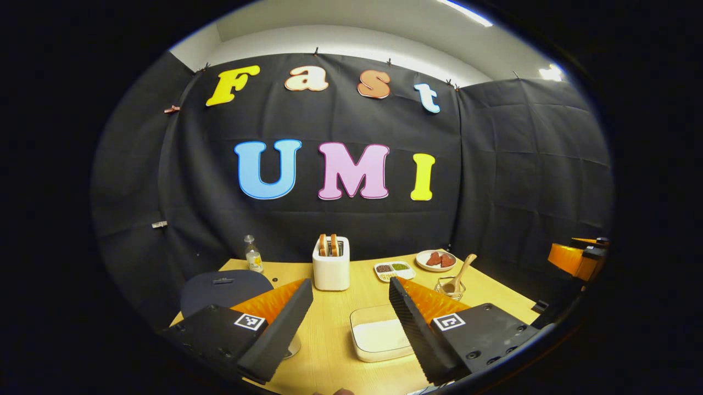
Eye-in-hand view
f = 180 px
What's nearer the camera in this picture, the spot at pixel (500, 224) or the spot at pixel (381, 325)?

The spot at pixel (381, 325), I think.

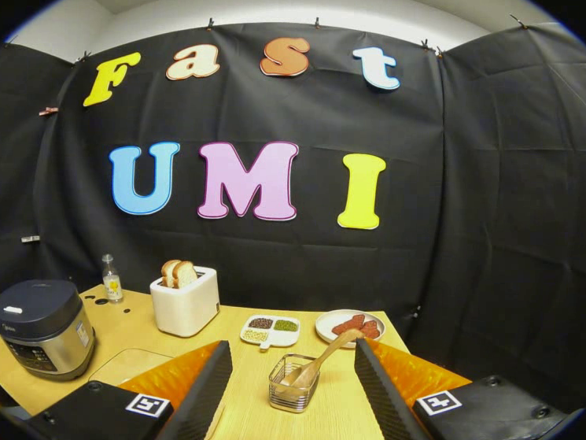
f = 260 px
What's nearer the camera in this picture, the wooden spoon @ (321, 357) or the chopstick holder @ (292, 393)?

The chopstick holder, I think.

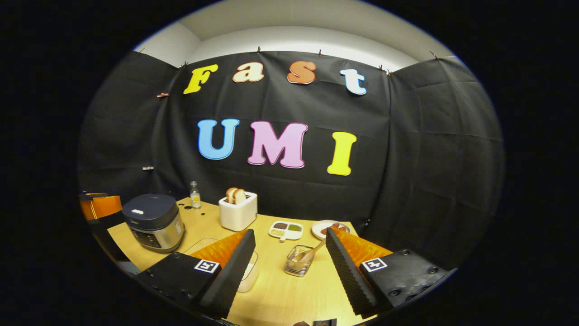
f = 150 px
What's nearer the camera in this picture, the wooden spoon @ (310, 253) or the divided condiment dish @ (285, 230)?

The wooden spoon, I think.

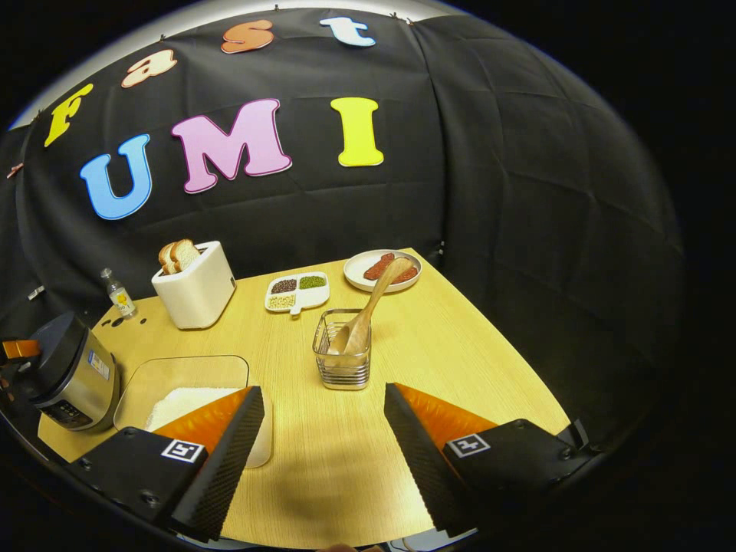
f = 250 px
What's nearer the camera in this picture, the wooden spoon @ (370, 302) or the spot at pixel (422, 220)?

The wooden spoon @ (370, 302), I think.

